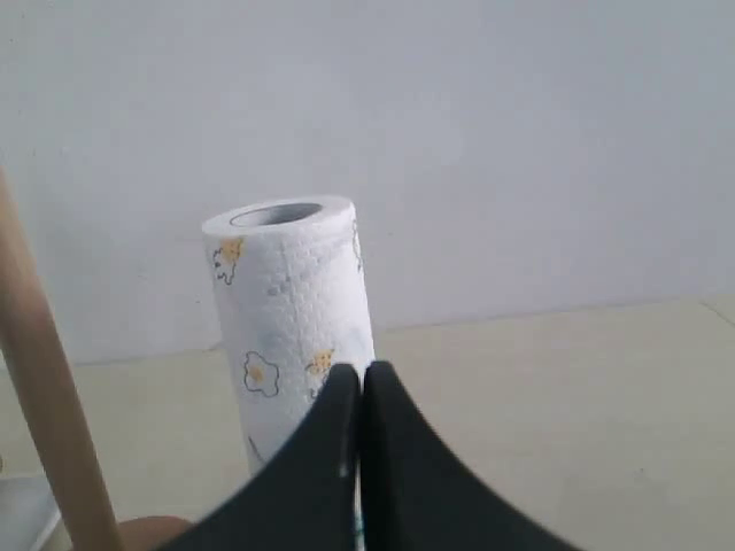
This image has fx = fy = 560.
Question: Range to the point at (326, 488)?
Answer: 72 mm.

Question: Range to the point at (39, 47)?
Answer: 623 mm.

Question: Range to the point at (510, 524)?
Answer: 65 mm.

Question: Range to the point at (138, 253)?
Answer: 701 mm.

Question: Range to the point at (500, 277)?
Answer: 702 mm.

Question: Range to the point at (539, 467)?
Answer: 451 mm.

